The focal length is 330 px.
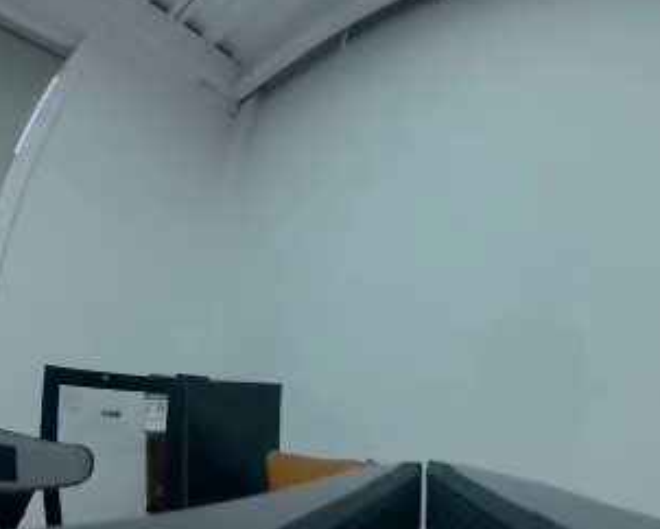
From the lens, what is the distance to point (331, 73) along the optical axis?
1.617 metres

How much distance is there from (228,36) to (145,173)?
983mm

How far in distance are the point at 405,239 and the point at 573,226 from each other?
480 mm

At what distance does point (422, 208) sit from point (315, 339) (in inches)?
21.87

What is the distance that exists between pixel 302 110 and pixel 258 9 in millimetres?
697

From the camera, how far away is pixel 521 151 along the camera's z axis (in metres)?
0.800

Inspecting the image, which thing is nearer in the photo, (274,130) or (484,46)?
(484,46)

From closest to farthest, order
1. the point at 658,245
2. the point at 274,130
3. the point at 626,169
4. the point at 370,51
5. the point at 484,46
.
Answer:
the point at 658,245 → the point at 626,169 → the point at 484,46 → the point at 370,51 → the point at 274,130

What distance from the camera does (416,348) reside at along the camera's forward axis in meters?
0.844

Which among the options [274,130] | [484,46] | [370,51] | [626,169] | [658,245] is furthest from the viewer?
[274,130]

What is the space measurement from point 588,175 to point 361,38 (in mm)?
1397

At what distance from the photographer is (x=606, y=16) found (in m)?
0.716

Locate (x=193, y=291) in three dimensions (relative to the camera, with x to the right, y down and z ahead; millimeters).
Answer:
(-699, 129, 1704)

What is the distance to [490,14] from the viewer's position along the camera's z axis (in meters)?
1.046

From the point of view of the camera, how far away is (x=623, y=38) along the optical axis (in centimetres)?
66.1

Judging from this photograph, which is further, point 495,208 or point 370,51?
point 370,51

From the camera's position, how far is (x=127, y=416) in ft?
2.656

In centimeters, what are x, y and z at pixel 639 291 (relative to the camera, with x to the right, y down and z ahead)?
(64.5, 4.3, 50.1)

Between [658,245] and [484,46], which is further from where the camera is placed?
[484,46]

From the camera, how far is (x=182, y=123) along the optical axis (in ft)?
5.920

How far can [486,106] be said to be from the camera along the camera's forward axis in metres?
0.926

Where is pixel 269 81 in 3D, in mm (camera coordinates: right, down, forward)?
(-410, -1134, 2018)

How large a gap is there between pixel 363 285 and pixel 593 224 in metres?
0.678
